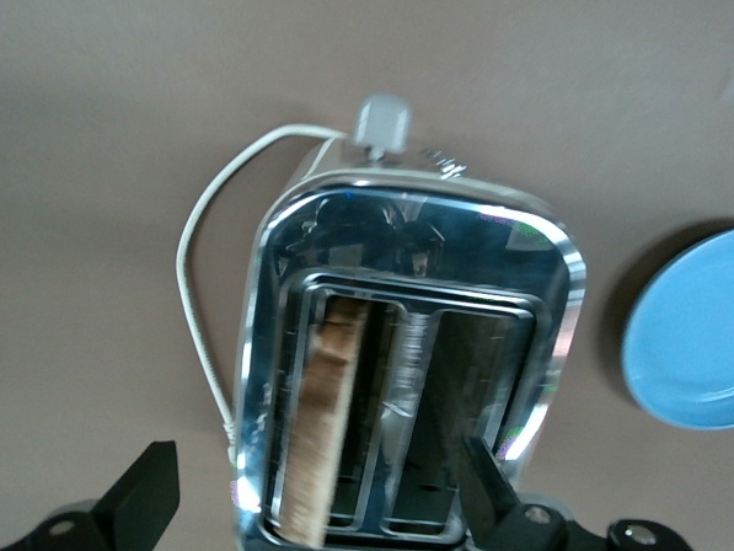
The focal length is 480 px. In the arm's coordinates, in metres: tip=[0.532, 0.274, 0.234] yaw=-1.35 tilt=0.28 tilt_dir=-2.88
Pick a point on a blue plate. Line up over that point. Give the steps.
Blue plate: pixel (682, 338)
Going straight down, the gripper lands at: (326, 385)
Error right in the picture: about 0.313 m
Error up in the picture: about -0.100 m, after correcting for the viewing angle (in raw pixels, the point is above the landing spot)
Picture right, in the arm's axes = (cos(yaw), sin(yaw)) = (cos(-1.35), sin(-1.35)) = (0.219, -0.976)
Picture up, in the arm's axes = (-sin(yaw), cos(yaw)) = (0.976, 0.219)
Move = error right * picture right + error up * picture up = 0.313 * (0.219, -0.976) + (-0.100) * (0.976, 0.219) = (-0.029, -0.327) m
Target = tip + move = (0.532, 0.274) + (-0.029, -0.327) = (0.503, -0.053) m
Length of the move = sqrt((-0.029)^2 + (-0.327)^2) = 0.328 m
Lined up already (within 0.02 m)? 0.328 >= 0.02, so no
